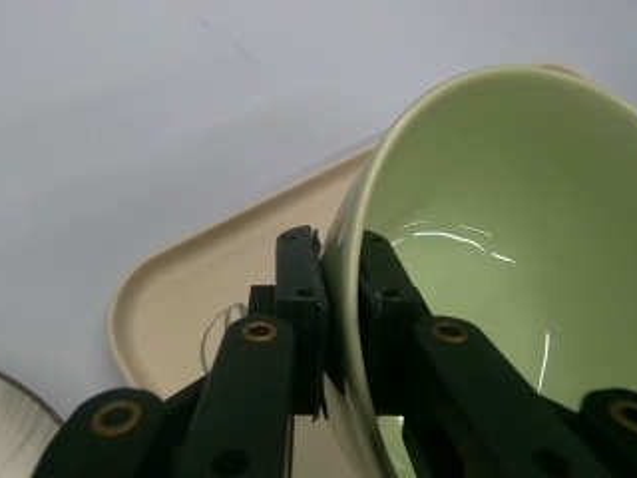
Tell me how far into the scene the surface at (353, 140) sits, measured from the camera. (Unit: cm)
Approximately 26.7 centimetres
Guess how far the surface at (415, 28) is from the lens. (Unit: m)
Approximately 0.333 metres
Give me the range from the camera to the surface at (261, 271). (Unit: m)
Approximately 0.209 metres
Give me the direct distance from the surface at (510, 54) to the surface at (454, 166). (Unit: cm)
Approximately 29.5 centimetres
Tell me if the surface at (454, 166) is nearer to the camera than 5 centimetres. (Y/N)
N
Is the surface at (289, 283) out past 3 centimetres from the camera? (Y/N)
Y
